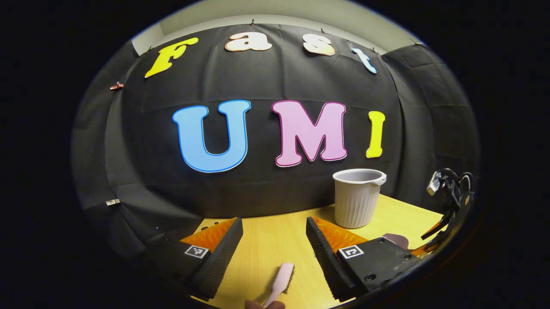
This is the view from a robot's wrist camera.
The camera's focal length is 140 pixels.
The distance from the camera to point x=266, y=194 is 452 millimeters.
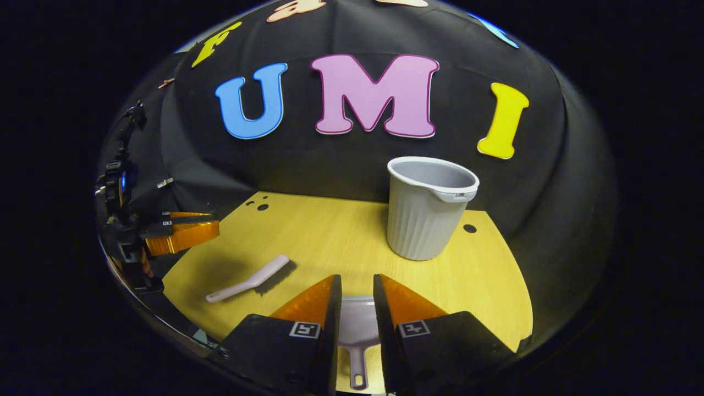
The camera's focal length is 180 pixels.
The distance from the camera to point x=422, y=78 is 332 millimeters.
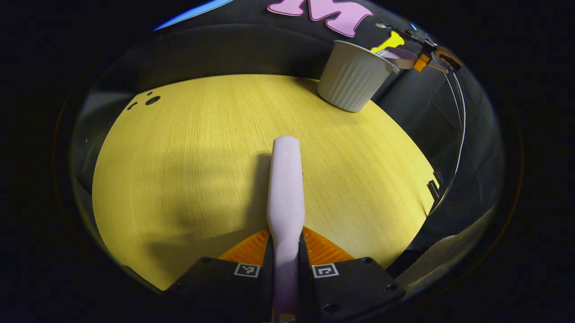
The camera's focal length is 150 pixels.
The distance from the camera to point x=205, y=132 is 180 millimeters.
